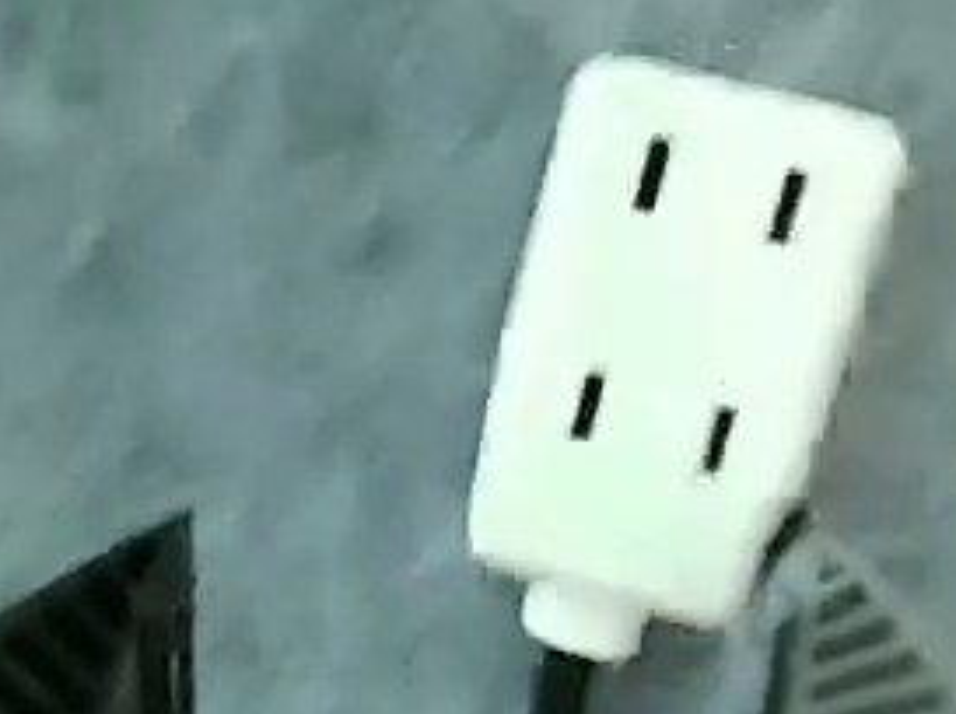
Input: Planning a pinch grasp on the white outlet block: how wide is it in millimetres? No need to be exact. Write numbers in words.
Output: thirty millimetres
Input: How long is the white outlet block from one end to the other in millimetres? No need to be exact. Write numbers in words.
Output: forty-seven millimetres
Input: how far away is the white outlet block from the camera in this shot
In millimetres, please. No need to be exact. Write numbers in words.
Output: one hundred thirty-nine millimetres
